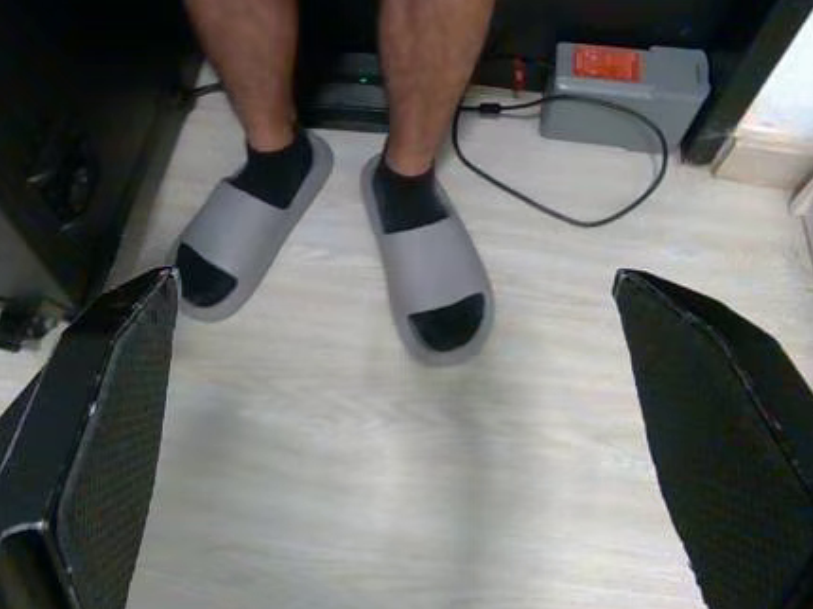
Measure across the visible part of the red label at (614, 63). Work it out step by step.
Actual span ~ 7.4 cm
Endpoints: (573, 59), (640, 66)
Span in pixels = sqrt((640 - 573)**2 + (66 - 59)**2) = 67 px
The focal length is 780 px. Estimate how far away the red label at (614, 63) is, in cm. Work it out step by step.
Depth = focal length * actual span / span in pixels = 780 * 7.4 / 67 = 86.1 cm
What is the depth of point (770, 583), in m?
0.074
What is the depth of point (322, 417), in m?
0.786
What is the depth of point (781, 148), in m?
0.863
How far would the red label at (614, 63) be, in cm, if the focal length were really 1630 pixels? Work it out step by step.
Depth = focal length * actual span / span in pixels = 1630 * 7.4 / 67 = 180.0 cm
